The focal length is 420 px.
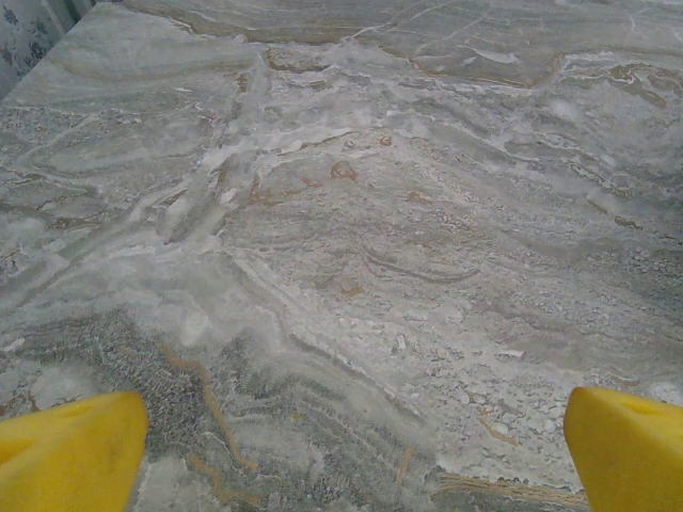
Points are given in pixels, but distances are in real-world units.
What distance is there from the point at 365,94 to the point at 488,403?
199 millimetres

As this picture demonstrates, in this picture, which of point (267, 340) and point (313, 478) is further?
point (267, 340)

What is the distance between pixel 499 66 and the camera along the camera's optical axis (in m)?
0.281

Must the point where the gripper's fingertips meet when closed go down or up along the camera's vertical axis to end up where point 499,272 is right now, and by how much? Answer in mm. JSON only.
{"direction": "up", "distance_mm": 28}

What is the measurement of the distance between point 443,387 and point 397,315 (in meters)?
0.033

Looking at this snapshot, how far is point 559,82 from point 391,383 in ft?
0.753

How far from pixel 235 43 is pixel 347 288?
0.237m

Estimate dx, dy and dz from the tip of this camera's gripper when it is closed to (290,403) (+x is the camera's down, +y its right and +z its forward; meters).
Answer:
(0.018, -0.021, 0.057)

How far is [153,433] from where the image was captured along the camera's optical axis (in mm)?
145

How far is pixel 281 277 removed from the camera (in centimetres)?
18.3

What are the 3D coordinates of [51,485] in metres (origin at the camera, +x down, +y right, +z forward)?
(0.037, -0.047, 0.067)

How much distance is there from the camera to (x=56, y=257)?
0.195m

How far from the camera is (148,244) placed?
19.7 centimetres

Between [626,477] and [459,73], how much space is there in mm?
262

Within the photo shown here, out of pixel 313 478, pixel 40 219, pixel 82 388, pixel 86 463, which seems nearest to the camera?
pixel 86 463

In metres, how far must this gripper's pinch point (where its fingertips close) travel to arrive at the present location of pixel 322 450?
0.056

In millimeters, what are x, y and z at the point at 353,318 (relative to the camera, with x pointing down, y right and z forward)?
(25, 3, 169)

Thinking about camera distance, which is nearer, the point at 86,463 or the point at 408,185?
the point at 86,463

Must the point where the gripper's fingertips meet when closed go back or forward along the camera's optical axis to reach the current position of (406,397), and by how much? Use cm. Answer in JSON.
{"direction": "forward", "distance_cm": 5.7}

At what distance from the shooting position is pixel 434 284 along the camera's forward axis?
7.00 inches

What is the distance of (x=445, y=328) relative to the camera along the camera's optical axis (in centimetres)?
16.5

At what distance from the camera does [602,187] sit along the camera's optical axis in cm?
20.9

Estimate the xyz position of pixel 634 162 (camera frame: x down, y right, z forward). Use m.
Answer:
(-0.050, 0.152, 0.219)

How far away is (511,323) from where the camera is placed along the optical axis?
16.5cm

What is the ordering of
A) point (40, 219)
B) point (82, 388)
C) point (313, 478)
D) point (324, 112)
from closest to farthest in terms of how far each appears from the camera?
1. point (313, 478)
2. point (82, 388)
3. point (40, 219)
4. point (324, 112)

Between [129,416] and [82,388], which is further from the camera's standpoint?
[82,388]

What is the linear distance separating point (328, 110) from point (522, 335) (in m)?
0.173
